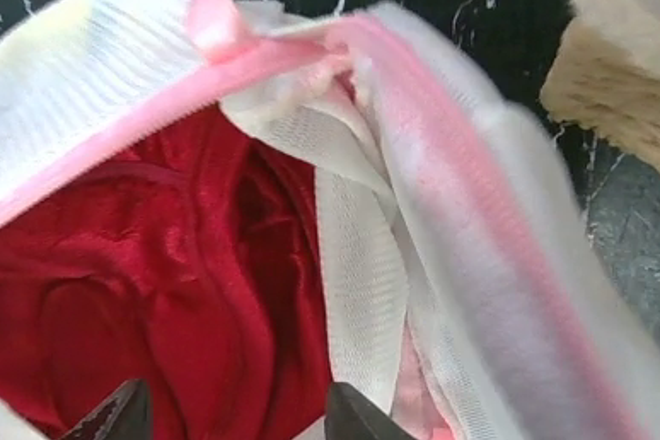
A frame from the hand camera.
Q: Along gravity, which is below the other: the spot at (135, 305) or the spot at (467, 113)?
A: The spot at (135, 305)
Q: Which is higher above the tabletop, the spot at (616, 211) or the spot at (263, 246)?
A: The spot at (263, 246)
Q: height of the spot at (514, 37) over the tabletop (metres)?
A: 0.000 meters
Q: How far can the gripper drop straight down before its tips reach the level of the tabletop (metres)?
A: 0.109 meters
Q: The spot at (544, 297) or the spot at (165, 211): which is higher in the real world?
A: The spot at (544, 297)
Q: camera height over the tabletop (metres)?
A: 0.239 meters
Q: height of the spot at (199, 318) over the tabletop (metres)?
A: 0.035 meters
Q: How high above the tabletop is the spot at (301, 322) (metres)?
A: 0.024 meters
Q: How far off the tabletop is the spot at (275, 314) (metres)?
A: 0.027 meters
